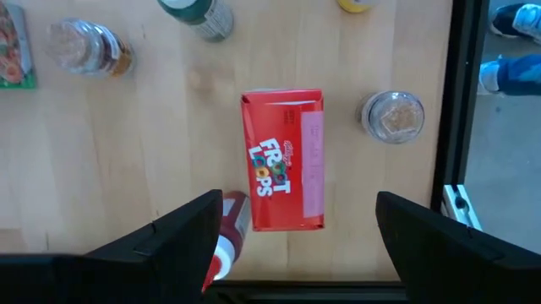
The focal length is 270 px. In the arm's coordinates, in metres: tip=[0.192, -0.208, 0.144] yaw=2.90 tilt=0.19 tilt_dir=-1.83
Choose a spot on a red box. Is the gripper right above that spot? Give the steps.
Red box: pixel (282, 112)
Spot straight below the gripper: (293, 183)
Offset right in the picture ~ -0.006 m
Offset up in the picture ~ 0.036 m
Picture right, in the arm's axes = (cos(yaw), sin(yaw)) = (cos(2.90), sin(2.90)) = (-0.971, 0.239)
Picture up, in the arm's axes = (-sin(yaw), cos(yaw)) = (-0.239, -0.971)
Move = offset right * picture right + offset up * picture up = -0.006 * (-0.971, 0.239) + 0.036 * (-0.239, -0.971) = (-0.003, -0.036) m
New position = tip + move = (0.192, -0.208) + (-0.003, -0.036) = (0.189, -0.244) m
Distance to move = sqrt((-0.003)**2 + (-0.036)**2) = 0.036 m
Lined up (within 0.02 m)? 0.036 >= 0.02, so no
